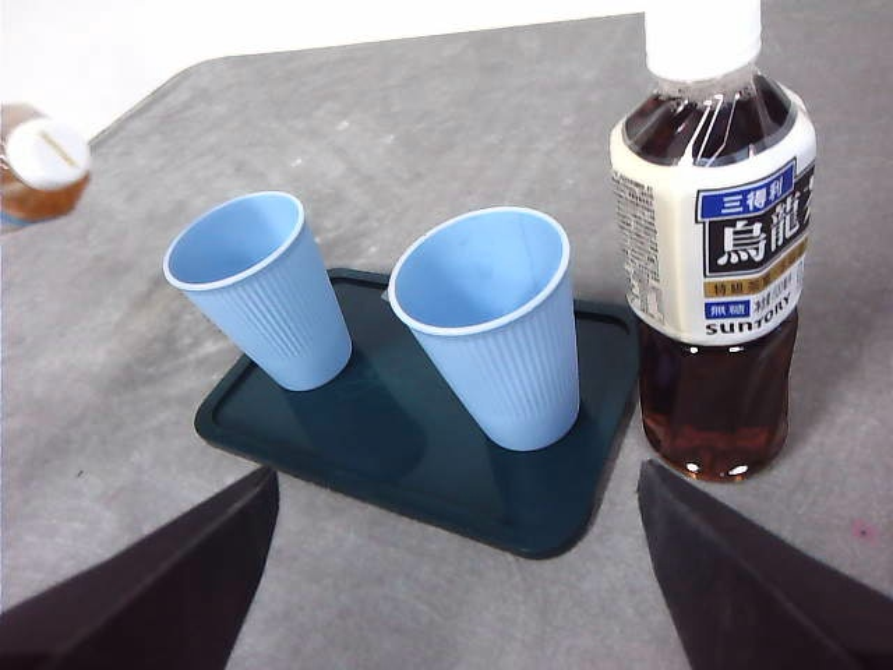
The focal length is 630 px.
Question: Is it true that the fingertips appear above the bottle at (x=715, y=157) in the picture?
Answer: No.

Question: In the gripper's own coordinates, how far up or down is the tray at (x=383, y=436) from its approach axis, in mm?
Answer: 114 mm down.

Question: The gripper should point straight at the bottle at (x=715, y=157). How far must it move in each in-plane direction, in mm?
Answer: 73 mm right and 54 mm up.

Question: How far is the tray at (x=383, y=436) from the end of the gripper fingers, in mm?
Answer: 244 mm.

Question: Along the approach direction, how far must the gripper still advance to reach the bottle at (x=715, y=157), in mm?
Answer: 82 mm.

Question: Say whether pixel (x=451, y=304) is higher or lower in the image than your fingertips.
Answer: Higher.

